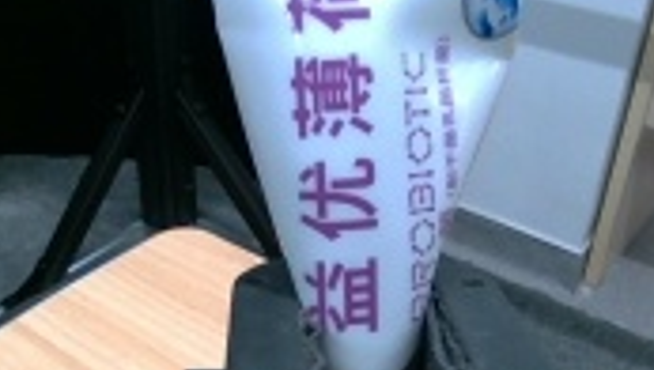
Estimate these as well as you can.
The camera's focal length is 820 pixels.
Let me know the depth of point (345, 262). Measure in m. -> 0.08 metres
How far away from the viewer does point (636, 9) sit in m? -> 1.26 metres
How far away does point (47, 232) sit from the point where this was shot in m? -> 1.62 metres
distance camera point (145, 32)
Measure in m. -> 1.35 metres
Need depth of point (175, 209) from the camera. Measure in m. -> 1.58 metres
